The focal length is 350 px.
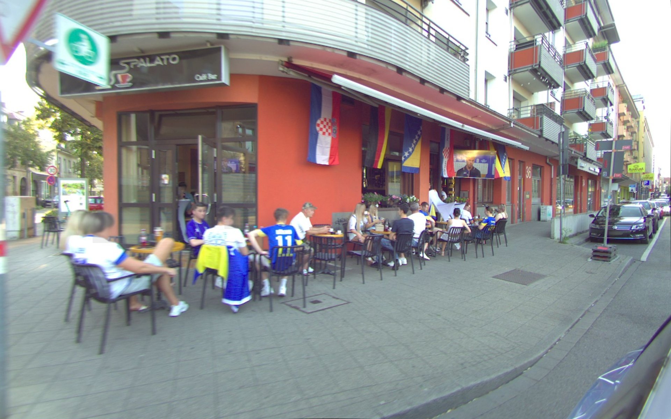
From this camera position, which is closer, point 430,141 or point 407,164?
point 407,164

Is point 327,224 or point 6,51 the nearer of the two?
point 6,51

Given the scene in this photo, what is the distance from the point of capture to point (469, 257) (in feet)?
27.9

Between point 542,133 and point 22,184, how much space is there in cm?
5850

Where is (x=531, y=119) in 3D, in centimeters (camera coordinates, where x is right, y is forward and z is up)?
(840, 1457, 347)

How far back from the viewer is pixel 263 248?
15.0ft

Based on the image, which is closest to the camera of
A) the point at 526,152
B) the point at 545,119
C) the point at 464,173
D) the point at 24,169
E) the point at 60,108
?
the point at 60,108

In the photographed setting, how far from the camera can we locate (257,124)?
7.08 meters

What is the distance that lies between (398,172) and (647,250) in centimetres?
782

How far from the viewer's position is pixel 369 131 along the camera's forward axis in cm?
819

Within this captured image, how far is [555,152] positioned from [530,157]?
3.59 metres

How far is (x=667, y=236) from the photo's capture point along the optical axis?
46.8 ft

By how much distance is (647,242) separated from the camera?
12.5m

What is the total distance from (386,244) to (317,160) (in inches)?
86.5

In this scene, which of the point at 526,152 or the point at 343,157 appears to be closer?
the point at 343,157

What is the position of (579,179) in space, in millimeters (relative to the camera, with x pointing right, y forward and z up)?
(19469, 27158, 1914)

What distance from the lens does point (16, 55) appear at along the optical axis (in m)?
2.23

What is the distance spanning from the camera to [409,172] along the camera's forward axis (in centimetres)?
1064

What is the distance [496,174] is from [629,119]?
53.3m

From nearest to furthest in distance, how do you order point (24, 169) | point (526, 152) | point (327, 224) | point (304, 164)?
point (327, 224)
point (304, 164)
point (526, 152)
point (24, 169)

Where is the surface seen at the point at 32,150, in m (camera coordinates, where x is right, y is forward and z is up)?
(-33.90, 39.43, 6.00)

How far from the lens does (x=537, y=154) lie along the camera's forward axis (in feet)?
60.7

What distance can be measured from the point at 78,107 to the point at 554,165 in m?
23.3
